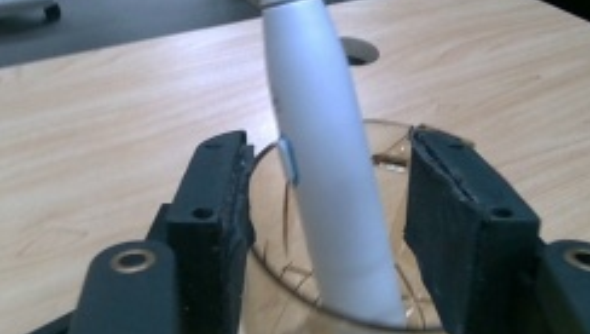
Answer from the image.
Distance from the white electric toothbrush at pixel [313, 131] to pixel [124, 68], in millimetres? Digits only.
306
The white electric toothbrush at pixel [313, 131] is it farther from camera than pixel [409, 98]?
No
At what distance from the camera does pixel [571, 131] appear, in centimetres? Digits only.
35.4
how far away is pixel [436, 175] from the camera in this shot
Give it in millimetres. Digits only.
90
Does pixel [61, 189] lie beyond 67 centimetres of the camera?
No
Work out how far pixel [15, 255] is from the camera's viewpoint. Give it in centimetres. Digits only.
24.1
